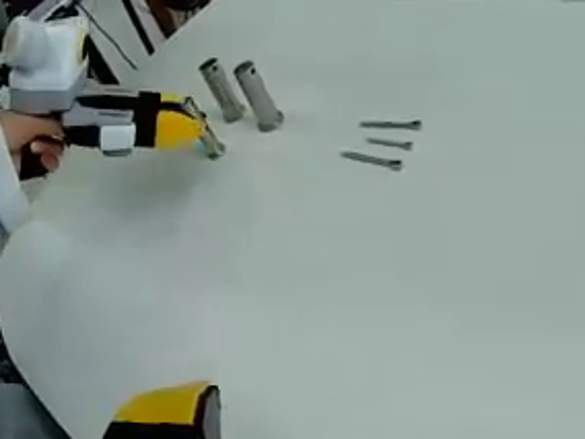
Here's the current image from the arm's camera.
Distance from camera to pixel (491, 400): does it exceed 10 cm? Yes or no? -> Yes
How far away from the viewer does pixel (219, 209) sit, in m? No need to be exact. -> 0.36 m
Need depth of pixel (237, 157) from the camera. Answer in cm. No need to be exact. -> 39 cm
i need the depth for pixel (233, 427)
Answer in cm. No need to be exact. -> 24 cm
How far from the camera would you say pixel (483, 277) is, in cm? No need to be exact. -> 22 cm
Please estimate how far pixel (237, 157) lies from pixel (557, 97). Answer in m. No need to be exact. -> 0.28 m
